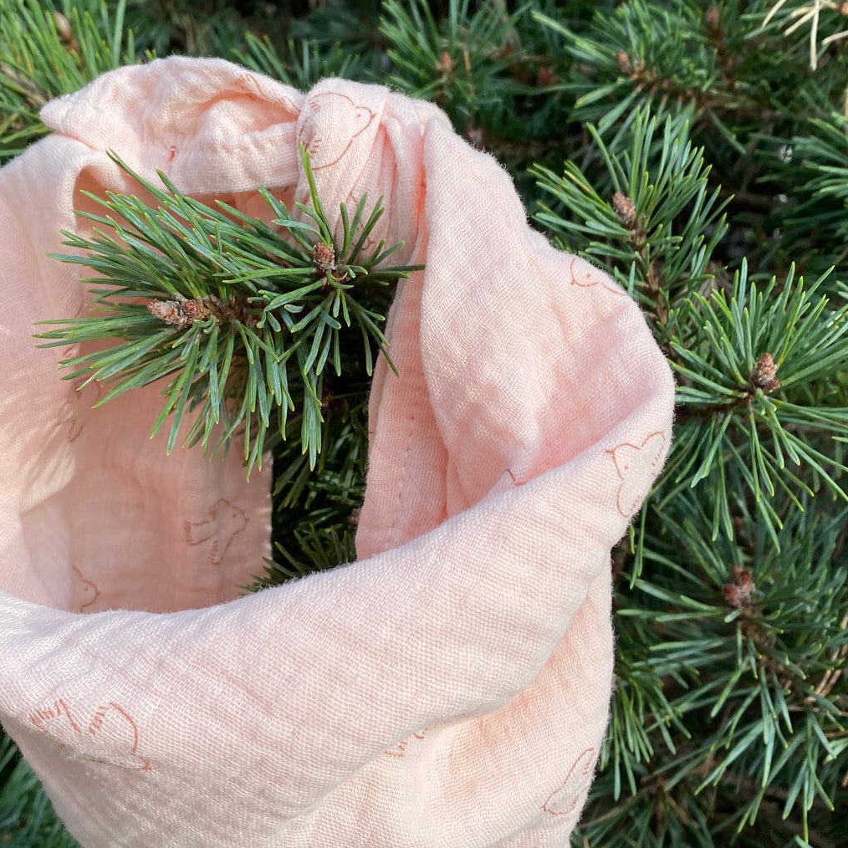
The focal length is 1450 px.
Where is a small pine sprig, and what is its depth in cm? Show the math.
Pixel: (230, 313)
Endpoints: (43, 329), (385, 319)
Span in the image = sqrt((385 - 43)^2 + (329 - 319)^2) = 342 px
Physical span ≈ 7.8 cm
Distance = focal length * physical span / span in the image = 1450 * 7.8 / 342 = 33.1 cm
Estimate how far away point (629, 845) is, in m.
0.467
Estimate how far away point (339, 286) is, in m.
0.334
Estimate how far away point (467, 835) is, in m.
0.323
